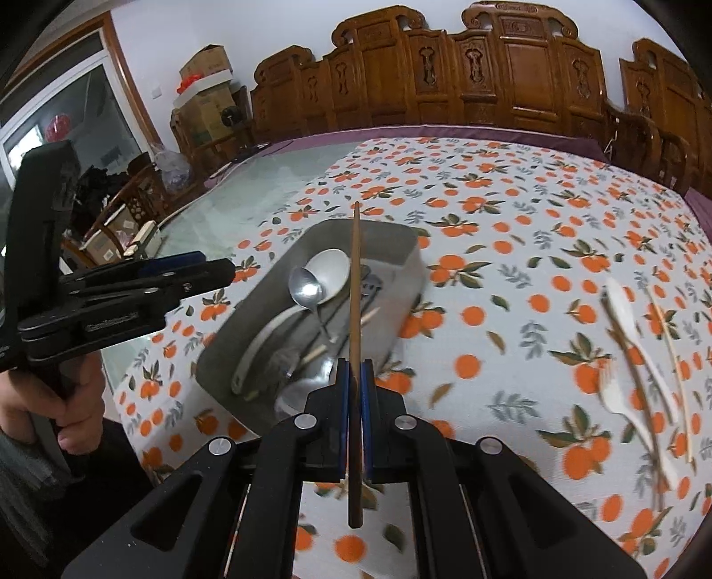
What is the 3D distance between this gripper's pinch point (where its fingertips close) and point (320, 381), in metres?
0.096

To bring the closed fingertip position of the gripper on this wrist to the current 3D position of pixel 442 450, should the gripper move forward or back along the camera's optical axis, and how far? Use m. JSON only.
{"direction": "back", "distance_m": 0.064}

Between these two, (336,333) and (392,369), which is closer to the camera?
(392,369)

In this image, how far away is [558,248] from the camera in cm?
24.1

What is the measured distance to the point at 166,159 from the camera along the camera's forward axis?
1.397 metres

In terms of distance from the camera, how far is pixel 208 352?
0.665 feet

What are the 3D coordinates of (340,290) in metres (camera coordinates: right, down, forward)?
(-0.013, -0.010, 0.260)

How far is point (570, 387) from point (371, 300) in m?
0.193

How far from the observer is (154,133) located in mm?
1402

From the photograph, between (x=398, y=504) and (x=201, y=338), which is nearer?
(x=398, y=504)

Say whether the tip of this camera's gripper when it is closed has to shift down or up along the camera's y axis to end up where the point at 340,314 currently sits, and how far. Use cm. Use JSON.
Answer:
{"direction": "up", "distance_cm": 2.3}

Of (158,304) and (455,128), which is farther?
(455,128)

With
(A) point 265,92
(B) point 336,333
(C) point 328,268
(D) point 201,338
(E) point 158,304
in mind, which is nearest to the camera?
(E) point 158,304

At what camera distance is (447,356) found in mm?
204

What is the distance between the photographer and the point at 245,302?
23.1cm

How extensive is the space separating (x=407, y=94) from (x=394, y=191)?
1.024 meters

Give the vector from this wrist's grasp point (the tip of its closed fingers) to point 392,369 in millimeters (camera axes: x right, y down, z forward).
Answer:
(29, 17, 81)

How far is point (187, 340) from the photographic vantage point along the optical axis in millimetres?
300

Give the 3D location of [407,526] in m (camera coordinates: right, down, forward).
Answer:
(0.034, 0.143, 0.128)

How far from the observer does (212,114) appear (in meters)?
1.396

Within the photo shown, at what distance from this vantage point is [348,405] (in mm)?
91

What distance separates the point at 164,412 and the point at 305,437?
0.266 m

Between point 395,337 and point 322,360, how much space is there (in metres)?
0.064

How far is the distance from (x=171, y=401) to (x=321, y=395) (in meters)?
0.252

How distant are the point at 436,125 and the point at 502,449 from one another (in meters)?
1.259

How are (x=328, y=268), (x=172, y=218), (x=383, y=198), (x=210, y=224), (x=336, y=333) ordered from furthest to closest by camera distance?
(x=172, y=218), (x=210, y=224), (x=383, y=198), (x=328, y=268), (x=336, y=333)

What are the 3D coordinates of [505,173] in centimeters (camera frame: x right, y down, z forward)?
(25.3, -21.3, 37.3)
